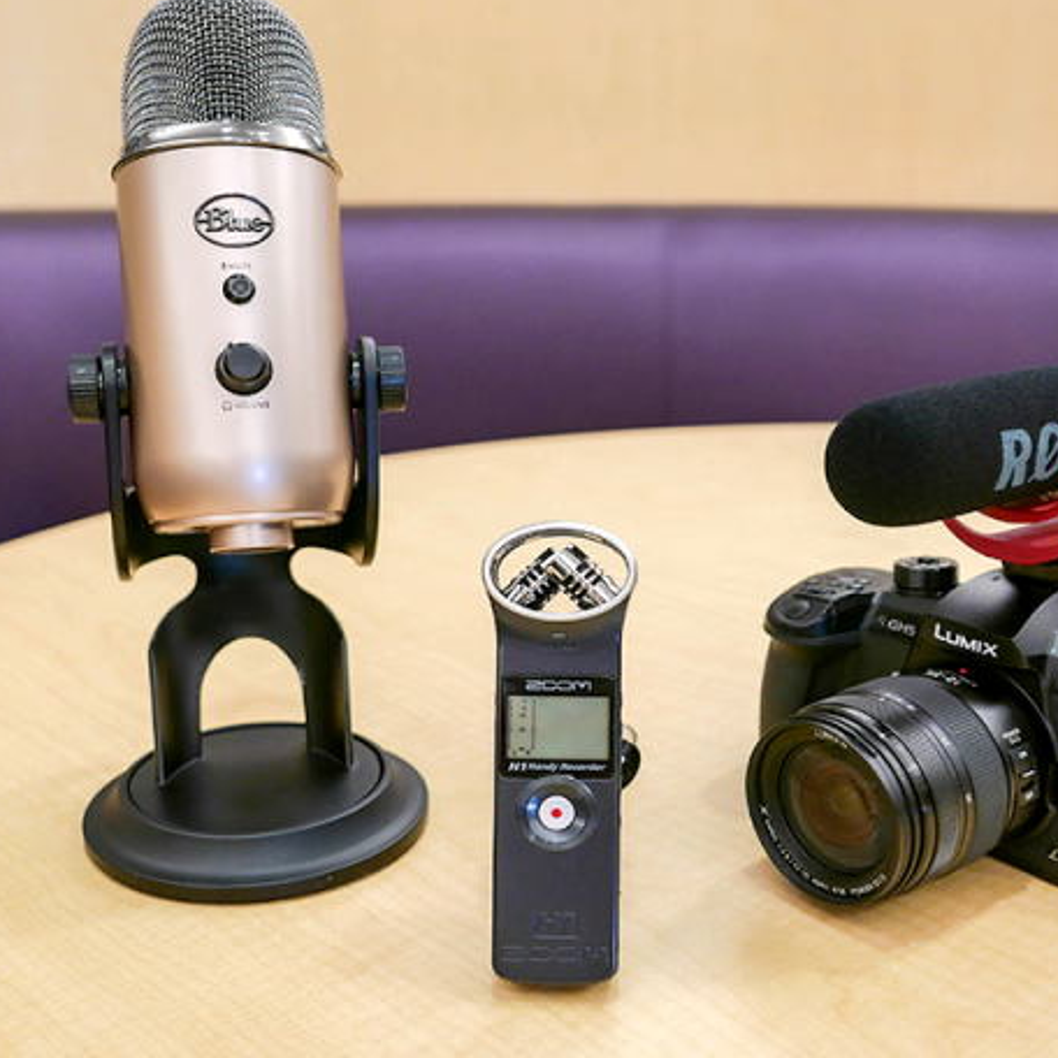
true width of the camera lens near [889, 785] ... 6cm.
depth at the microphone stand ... 66cm.
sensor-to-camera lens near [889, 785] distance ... 58cm.
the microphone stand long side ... 19cm.
